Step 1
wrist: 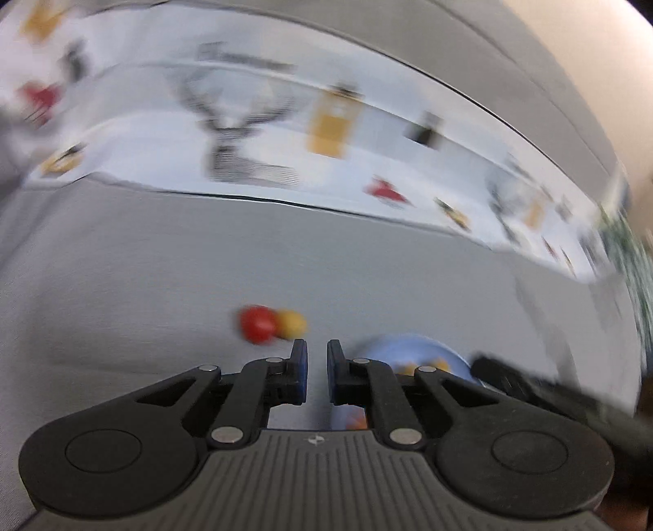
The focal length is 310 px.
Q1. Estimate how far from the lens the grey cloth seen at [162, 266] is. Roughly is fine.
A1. 0.25 meters

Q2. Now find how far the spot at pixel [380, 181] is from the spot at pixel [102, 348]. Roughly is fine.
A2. 0.44 meters

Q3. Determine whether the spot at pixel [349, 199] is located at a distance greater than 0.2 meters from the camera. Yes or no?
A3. yes

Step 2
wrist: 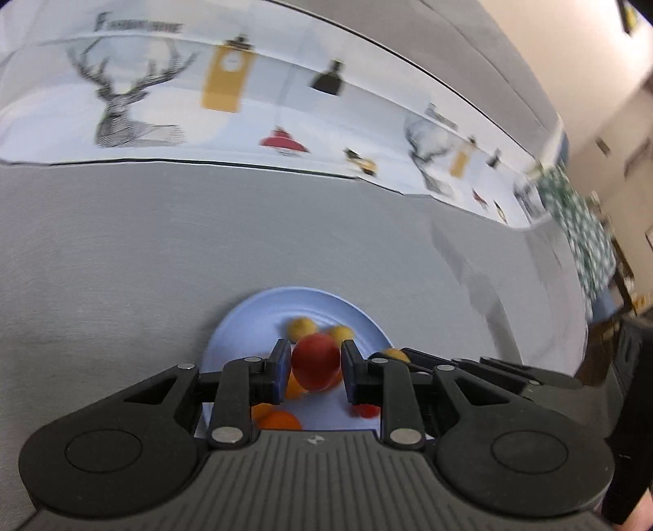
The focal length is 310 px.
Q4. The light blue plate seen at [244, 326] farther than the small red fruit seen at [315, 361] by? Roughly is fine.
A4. 0.10 meters

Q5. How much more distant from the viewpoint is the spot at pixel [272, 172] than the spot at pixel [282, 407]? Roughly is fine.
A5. 0.15 meters

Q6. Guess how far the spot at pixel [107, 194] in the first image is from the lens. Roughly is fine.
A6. 0.26 meters

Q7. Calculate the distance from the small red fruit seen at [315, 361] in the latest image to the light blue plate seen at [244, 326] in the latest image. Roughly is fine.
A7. 0.12 meters

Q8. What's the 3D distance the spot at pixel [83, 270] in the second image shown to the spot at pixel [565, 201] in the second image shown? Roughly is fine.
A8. 1.37 meters

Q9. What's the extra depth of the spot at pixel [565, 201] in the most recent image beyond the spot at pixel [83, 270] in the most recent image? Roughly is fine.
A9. 0.66 meters

